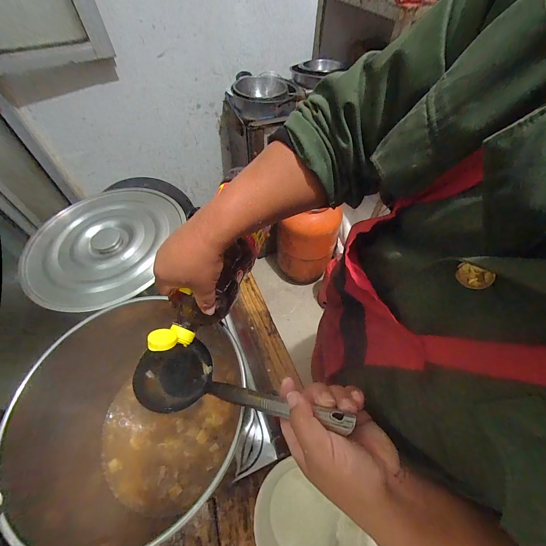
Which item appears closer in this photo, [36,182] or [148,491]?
[148,491]

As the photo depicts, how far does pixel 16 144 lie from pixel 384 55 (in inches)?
52.04

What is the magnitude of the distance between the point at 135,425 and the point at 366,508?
0.559 meters

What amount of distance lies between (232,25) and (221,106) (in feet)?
0.951

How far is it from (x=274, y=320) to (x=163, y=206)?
0.911 m

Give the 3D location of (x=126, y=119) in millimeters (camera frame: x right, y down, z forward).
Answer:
(-601, -626, 1073)

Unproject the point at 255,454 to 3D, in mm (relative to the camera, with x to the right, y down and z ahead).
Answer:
(-45, 481, 695)

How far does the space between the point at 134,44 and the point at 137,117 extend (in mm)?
245

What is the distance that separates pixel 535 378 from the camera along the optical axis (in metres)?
0.154

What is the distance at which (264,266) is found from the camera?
157.7 cm

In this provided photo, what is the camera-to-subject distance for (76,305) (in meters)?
0.520

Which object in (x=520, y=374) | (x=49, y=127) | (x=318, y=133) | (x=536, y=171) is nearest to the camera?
(x=536, y=171)

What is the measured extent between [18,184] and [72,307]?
2.985 ft

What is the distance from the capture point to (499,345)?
0.171 metres

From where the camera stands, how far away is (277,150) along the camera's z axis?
1.016 feet

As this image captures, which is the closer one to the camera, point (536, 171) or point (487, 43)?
point (536, 171)

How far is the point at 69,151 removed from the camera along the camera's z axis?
108.6 centimetres

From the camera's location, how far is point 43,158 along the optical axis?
3.465ft

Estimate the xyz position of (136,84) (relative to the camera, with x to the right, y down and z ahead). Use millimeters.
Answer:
(-514, -709, 990)

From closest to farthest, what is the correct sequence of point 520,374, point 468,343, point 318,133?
point 520,374 < point 468,343 < point 318,133

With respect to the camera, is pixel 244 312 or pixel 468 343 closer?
pixel 468 343

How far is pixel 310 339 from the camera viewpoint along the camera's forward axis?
1.368 meters

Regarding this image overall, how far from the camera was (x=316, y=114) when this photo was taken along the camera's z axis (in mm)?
295
